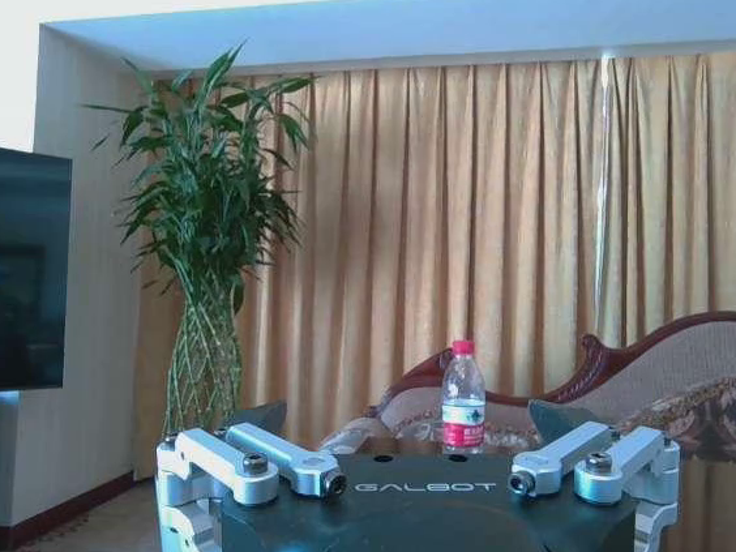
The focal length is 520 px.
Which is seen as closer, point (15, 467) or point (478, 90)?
point (15, 467)

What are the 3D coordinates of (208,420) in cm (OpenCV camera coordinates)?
(-64.9, 59.0, 208.5)

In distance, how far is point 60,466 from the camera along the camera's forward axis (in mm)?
2441

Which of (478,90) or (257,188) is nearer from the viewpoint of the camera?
(257,188)

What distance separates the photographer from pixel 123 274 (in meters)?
2.845

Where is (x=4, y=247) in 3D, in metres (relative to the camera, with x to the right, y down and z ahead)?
(-1.407, -0.111, 2.018)

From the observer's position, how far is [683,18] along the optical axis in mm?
2102

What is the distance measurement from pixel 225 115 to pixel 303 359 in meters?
1.289

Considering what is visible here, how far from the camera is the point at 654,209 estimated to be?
2.509 meters

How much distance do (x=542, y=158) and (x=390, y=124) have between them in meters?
0.816

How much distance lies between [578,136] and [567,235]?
0.511m

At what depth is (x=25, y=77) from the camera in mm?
2311

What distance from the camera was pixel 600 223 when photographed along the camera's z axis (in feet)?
8.272

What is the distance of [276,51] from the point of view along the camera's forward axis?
2.519m

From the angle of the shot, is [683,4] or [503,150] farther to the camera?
[503,150]

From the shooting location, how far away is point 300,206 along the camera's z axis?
9.311 ft

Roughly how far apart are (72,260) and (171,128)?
912mm

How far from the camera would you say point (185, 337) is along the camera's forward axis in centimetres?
212.0

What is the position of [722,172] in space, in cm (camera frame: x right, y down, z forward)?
(174.1, -50.8, 246.9)

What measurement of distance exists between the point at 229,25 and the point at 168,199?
826 millimetres

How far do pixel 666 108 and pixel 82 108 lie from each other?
2874 mm

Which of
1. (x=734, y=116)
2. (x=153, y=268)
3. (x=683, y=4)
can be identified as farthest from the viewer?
(x=153, y=268)

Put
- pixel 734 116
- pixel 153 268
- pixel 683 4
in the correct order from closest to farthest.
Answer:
1. pixel 683 4
2. pixel 734 116
3. pixel 153 268
